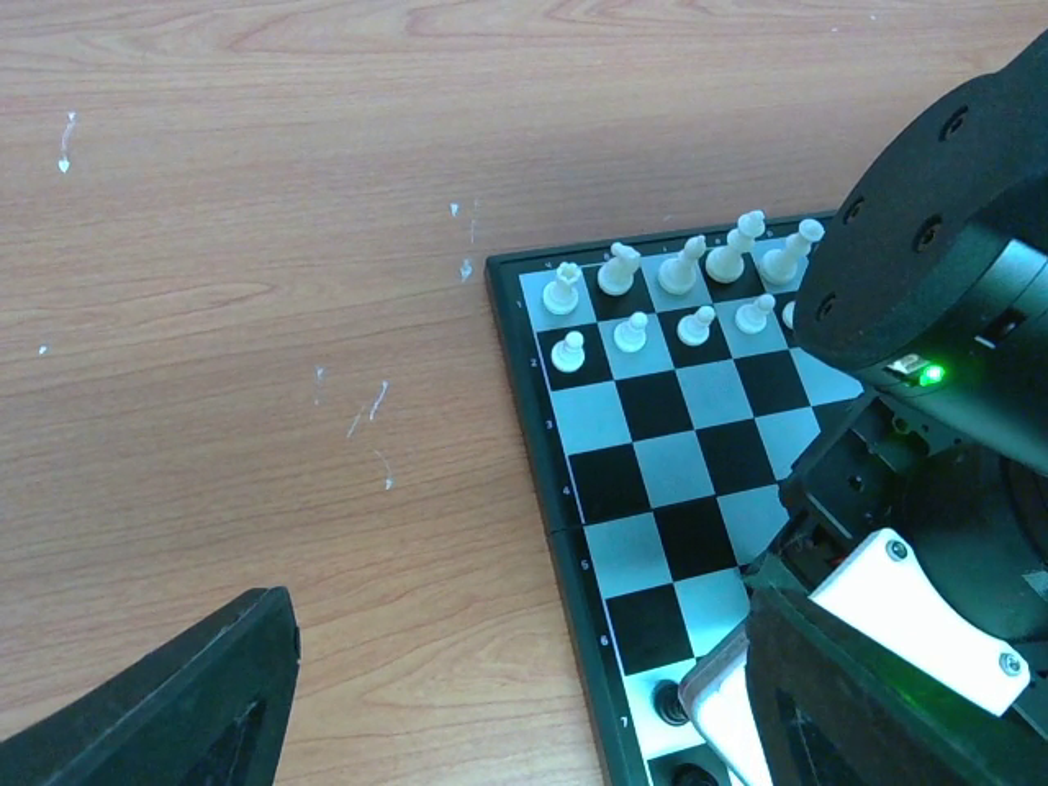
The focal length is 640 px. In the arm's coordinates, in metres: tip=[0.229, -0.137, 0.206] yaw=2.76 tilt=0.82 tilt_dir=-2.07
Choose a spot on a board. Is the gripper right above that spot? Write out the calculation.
Board: at (664, 446)
Spot straight below the gripper: (464, 642)
Offset right in the image ~ 0.088 m
Offset up in the image ~ 0.086 m
Image right, in the arm's axes = (cos(yaw), sin(yaw)) = (cos(2.76), sin(2.76)) = (-0.928, 0.372)
Image up, in the arm's axes = (-sin(yaw), cos(yaw)) = (-0.372, -0.928)
Move = offset right * image right + offset up * image up = 0.088 * (-0.928, 0.372) + 0.086 * (-0.372, -0.928) = (-0.114, -0.047) m
New position = tip + move = (0.229, -0.137) + (-0.114, -0.047) = (0.115, -0.184) m
Distance to move = sqrt((-0.114)**2 + (-0.047)**2) = 0.123 m
Lined up (within 0.02 m)? 0.123 >= 0.02, so no
